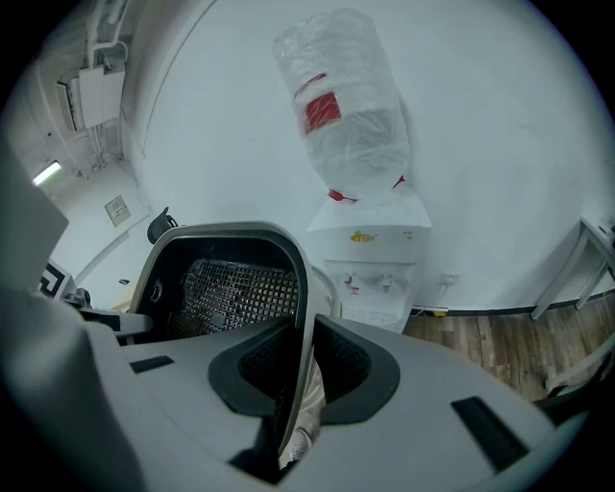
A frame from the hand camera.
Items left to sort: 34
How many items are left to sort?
There are 34 items left to sort.
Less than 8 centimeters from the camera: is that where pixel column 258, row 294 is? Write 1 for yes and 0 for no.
0
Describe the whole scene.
A pale gripper with dark pads is in the foreground, next to a dark, open basket-like container with a light rim and a grid pattern inside. Behind it, a white water dispenser topped with a plastic-wrapped bottle stands against a white wall. There is a wood-look floor on the right and a lit ceiling lamp on the left.
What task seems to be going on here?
The gripper seems to be holding or handling a dark basket-like container by its rim.
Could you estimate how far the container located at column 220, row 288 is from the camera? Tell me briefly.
Looking through the camera, the container located at column 220, row 288 is about 17.3 centimeters away.
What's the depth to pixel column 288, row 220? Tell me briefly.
Along the camera's viewing axis, pixel column 288, row 220 is 75.1 centimeters out.
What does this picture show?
It shows a wide-angle view from a gripper at a dark open container, with a white water dispenser against the wall behind it.
